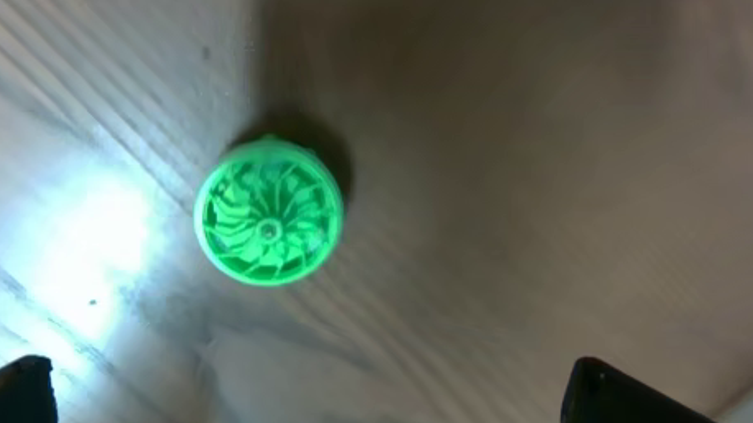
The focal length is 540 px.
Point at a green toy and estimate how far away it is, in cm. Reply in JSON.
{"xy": [270, 208], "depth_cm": 18.4}
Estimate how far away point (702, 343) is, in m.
0.240
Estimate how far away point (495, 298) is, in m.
0.227
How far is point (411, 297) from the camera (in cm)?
22.4
